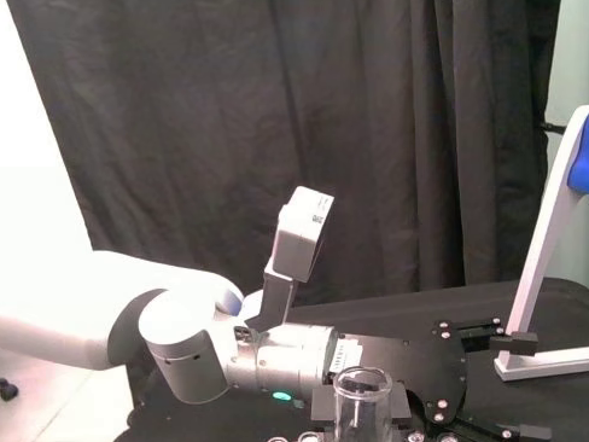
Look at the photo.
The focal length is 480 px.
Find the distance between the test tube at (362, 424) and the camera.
approximately 5.5 in

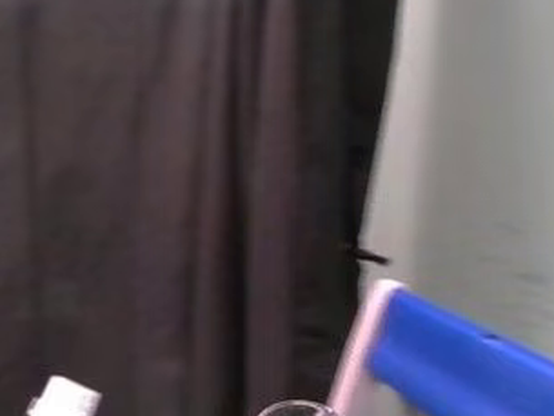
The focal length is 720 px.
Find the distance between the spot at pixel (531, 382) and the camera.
approximately 16.4 in

